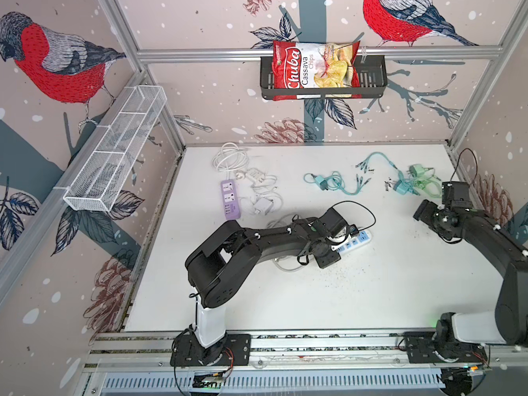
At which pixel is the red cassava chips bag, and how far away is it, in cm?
(295, 64), 90.7 cm
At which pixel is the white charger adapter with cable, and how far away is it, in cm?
(266, 199), 103.4 cm
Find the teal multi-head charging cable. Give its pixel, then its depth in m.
(363, 165), 1.163 m
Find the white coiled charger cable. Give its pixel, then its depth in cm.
(234, 158), 118.7 cm
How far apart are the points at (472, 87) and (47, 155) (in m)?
1.328
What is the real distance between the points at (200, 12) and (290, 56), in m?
0.314
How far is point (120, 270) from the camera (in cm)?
87.6
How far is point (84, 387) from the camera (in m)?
0.702
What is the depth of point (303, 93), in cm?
91.9
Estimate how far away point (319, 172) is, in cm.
113.5
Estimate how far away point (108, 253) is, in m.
0.830
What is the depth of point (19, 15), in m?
0.592
